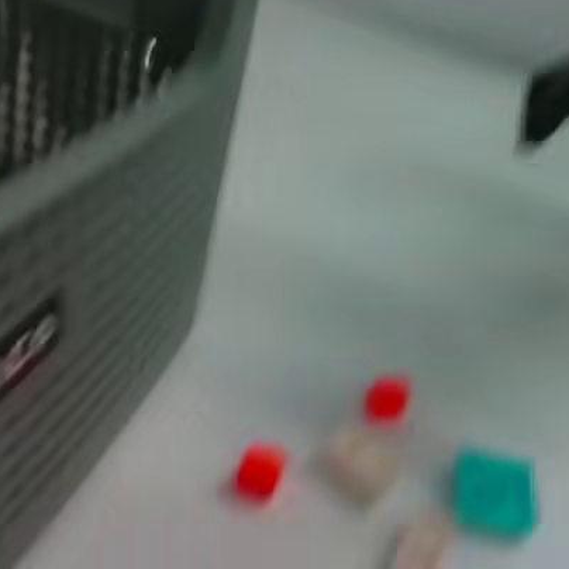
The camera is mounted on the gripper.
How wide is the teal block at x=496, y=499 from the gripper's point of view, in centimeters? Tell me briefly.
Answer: Best guess: 3.4 cm.
